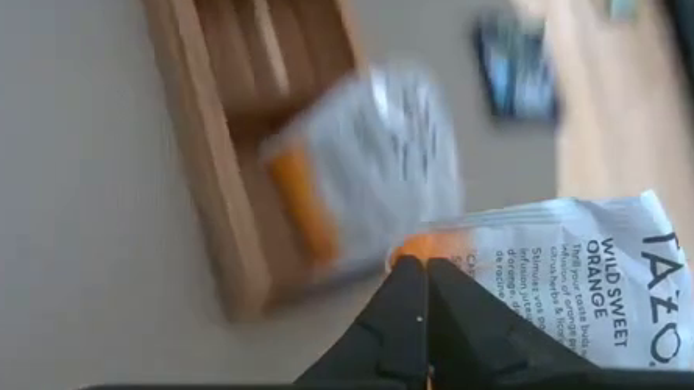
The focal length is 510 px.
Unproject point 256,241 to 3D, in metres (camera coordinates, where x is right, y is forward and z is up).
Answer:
(-0.032, 0.183, -0.016)

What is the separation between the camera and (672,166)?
0.403m

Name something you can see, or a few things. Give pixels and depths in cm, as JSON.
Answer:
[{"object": "orange-and-white tea sachet", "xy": [565, 276], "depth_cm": 11.4}]

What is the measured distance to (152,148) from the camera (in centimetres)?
22.4

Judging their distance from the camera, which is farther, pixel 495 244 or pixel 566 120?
pixel 566 120

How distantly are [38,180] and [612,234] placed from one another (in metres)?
0.202

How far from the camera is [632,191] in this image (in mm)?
370

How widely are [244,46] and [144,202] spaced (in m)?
0.088

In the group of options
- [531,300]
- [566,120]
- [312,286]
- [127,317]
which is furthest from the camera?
[566,120]

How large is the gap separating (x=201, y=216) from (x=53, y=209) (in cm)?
5.6

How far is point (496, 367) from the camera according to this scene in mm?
61

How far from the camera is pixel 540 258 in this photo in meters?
0.115

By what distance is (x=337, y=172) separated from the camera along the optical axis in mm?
201

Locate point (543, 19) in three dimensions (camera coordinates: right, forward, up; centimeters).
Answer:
(14.9, 37.4, 13.3)

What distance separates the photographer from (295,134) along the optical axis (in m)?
0.222

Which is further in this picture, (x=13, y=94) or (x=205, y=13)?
(x=205, y=13)

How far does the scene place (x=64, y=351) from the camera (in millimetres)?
191

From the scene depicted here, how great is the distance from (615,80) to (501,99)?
5.63 inches
